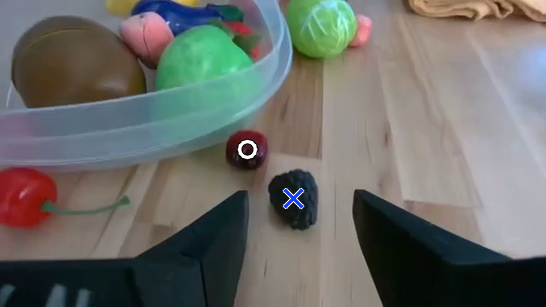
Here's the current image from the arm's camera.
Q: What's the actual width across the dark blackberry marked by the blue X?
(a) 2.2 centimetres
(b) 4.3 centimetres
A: (a) 2.2 centimetres
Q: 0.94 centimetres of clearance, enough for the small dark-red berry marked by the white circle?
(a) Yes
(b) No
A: (b) No
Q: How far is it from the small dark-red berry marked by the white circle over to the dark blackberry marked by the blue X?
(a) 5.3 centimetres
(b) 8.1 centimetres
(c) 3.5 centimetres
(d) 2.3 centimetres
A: (c) 3.5 centimetres
